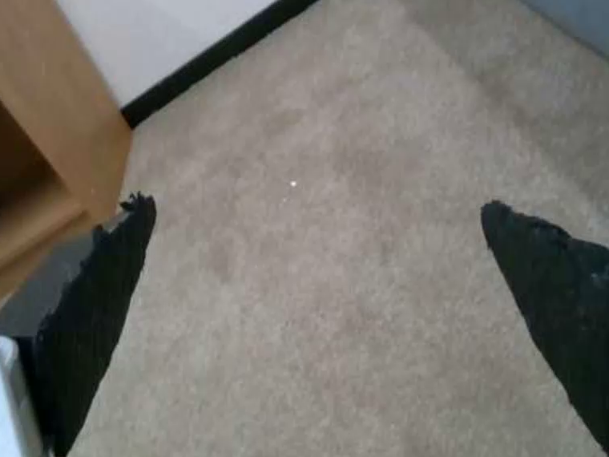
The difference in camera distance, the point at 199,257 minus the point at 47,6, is -17.8cm.
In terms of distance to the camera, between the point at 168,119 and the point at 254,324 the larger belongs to the point at 168,119.
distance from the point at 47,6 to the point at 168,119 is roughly 30.6cm
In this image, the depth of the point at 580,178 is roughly 43.8cm.
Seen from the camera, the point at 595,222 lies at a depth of 40.6cm.
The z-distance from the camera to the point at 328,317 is 46.5cm.
